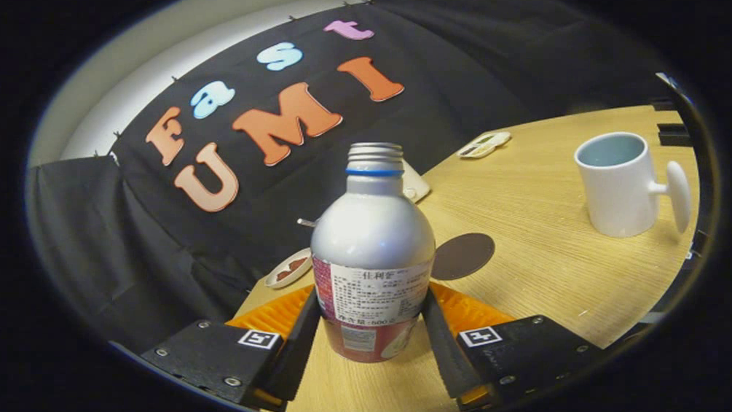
Between the dark brown round coaster seen at (464, 256) and the wooden table seen at (547, 274), which is at greater depth?
=> the dark brown round coaster
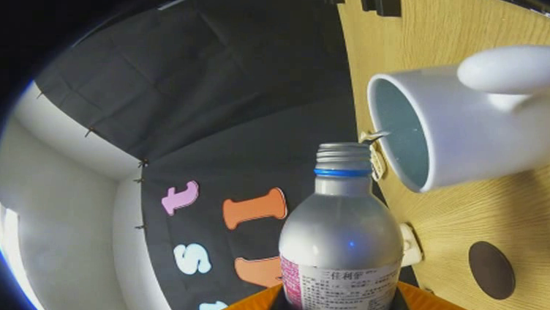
Between the small dark round coaster seen at (491, 270) and the white cup seen at (471, 126), which is at greater depth?
=> the small dark round coaster
